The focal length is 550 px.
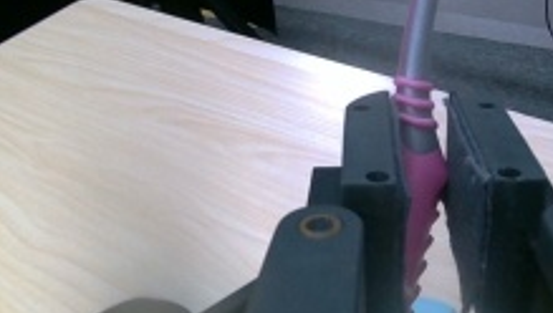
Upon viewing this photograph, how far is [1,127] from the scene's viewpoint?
48.3cm

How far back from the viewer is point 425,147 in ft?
0.319

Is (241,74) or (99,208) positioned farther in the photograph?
(241,74)

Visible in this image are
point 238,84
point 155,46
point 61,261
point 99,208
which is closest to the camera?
point 61,261

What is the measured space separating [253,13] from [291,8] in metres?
0.403

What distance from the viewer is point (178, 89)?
470 mm

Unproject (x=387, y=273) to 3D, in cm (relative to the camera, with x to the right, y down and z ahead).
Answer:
(1.6, 1.7, 8.0)

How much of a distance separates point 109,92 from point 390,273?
1.446 feet

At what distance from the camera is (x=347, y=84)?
424mm

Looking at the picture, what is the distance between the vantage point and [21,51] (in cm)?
57.2

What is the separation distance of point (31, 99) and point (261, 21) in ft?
3.612

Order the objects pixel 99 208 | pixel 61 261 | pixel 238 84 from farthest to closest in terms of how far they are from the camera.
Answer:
pixel 238 84 → pixel 99 208 → pixel 61 261

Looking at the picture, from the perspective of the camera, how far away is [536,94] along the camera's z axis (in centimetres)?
134.3

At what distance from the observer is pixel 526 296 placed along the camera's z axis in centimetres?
7.7

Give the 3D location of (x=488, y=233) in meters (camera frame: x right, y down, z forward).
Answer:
(0.030, 0.011, 0.076)

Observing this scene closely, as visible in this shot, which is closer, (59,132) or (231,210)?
(231,210)

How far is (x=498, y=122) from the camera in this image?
0.291 feet

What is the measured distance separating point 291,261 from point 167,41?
491 mm

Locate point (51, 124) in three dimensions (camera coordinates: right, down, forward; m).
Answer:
(-0.175, -0.027, 0.470)

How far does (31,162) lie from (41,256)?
0.097 m

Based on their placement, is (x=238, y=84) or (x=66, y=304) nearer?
(x=66, y=304)

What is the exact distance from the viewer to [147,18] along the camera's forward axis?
1.875ft
